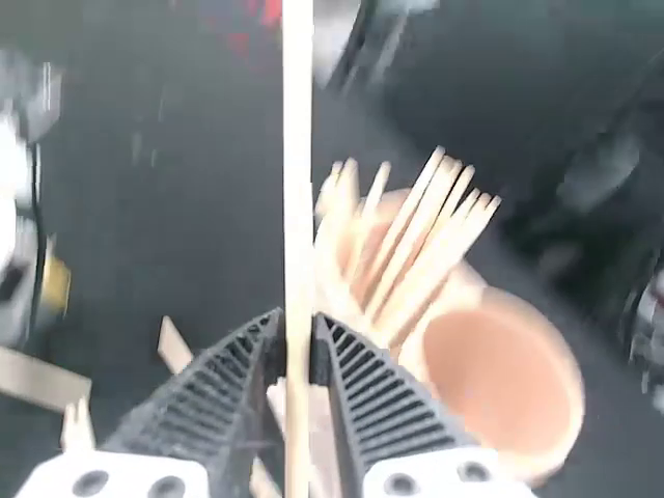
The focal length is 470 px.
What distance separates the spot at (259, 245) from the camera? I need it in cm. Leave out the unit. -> 40.1
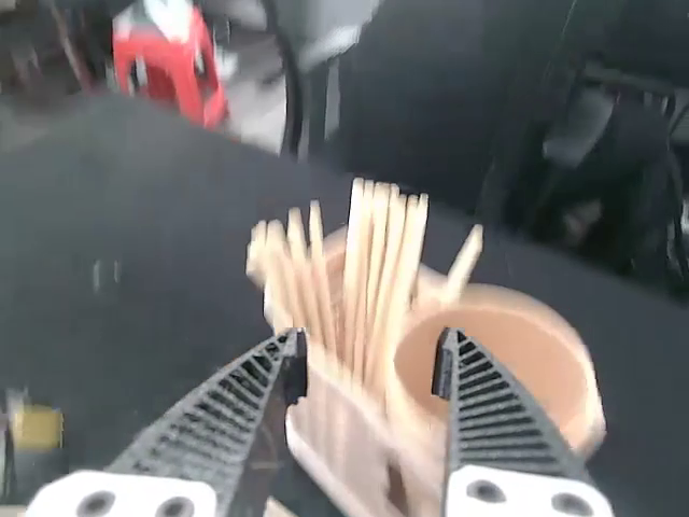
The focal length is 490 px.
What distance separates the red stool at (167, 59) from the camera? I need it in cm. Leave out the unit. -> 147.9
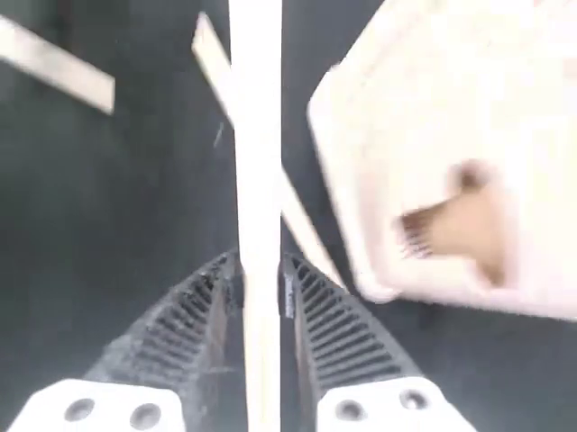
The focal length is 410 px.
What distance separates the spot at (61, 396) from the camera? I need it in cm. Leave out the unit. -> 7.4
